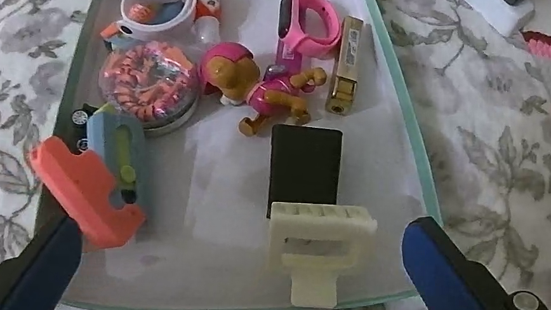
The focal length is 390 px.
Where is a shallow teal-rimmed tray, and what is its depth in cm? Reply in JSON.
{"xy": [398, 88], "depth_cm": 25.5}
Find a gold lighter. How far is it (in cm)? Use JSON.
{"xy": [346, 69], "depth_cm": 26.6}
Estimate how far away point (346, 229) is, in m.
0.174
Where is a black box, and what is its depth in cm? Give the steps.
Pixel: (305, 171)
Edges: (270, 171), (339, 175)
Apparent span = sqrt((339 - 270)**2 + (175 - 171)**2) = 69 px
Physical span ~ 4.0 cm
Distance from the camera = focal length * physical span / apparent span = 390 * 4.0 / 69 = 22.6 cm
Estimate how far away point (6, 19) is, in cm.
34.8
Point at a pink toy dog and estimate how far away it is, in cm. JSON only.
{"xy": [264, 88], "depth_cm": 25.0}
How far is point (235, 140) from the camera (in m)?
0.260
